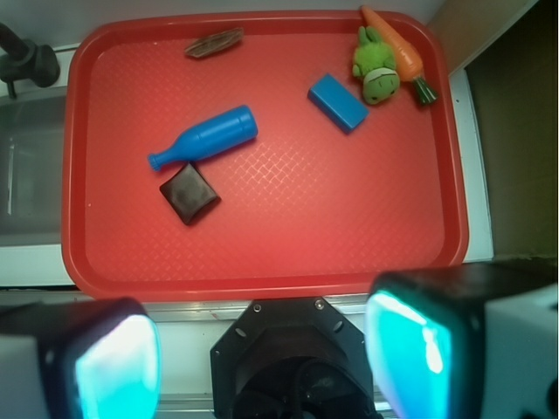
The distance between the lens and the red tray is 28.1 cm.
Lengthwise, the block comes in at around 6.1 cm.
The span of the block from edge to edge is 3.4 cm.
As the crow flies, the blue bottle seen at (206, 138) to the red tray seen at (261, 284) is 15.1 cm.
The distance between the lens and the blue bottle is 27.7 cm.
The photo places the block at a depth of 29.4 cm.
